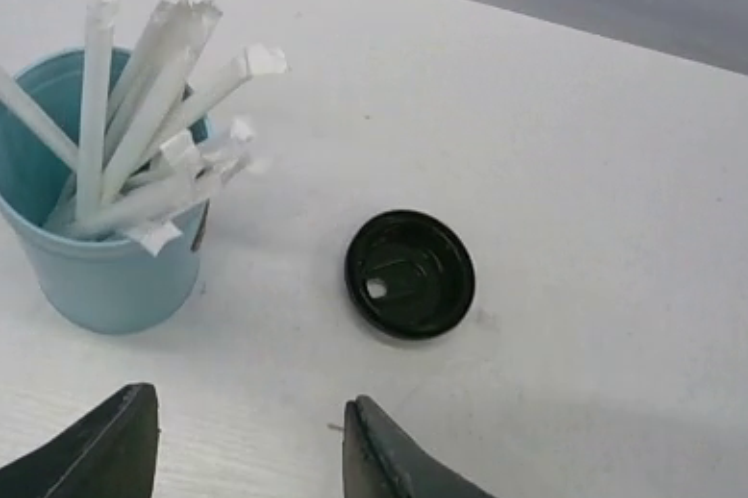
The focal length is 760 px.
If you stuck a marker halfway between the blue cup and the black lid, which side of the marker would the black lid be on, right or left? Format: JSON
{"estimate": "right"}
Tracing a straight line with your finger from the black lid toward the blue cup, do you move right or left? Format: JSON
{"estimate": "left"}
